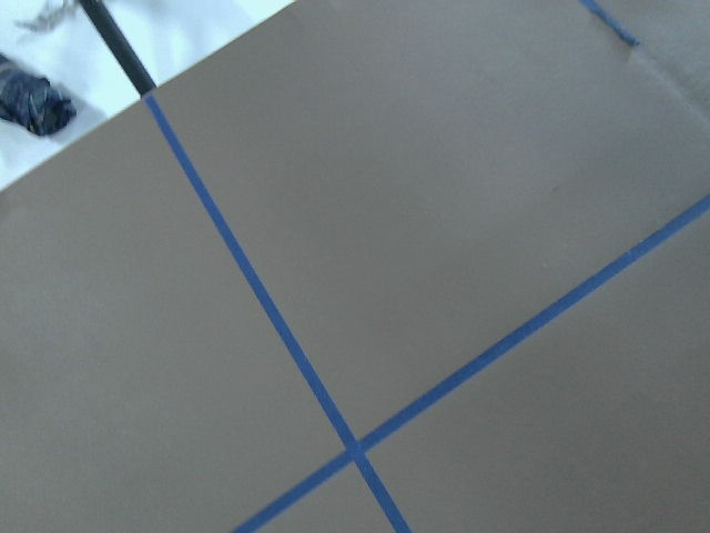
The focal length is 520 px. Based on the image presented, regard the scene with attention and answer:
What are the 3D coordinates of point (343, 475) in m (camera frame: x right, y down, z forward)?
(-0.009, 0.155, 0.389)

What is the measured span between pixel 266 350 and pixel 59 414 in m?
0.185

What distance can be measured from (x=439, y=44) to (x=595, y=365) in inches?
12.45

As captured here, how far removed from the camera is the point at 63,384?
1.443ft

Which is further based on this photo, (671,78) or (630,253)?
(671,78)

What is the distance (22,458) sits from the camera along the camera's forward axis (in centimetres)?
42.6

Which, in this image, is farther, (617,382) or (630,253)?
(630,253)

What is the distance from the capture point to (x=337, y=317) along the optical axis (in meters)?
0.425

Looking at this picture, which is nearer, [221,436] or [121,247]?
[221,436]

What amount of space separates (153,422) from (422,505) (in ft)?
0.730

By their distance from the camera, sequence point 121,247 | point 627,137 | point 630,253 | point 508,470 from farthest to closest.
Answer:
point 121,247
point 627,137
point 630,253
point 508,470

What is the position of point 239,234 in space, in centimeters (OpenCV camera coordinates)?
(-10.3, -3.1, 45.8)

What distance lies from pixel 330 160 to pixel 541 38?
224mm

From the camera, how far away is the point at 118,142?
0.502 m

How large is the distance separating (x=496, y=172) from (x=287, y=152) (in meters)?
0.187

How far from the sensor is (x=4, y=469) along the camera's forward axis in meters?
0.426

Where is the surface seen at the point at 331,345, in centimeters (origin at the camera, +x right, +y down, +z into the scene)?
(-2.0, 6.2, 41.9)

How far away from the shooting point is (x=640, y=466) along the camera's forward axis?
36.4cm

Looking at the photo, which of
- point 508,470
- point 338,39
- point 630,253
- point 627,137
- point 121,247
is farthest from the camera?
point 338,39

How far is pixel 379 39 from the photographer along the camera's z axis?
495mm

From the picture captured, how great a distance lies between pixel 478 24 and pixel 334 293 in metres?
0.289

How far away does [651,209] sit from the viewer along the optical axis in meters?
0.415

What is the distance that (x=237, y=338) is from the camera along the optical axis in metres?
0.431
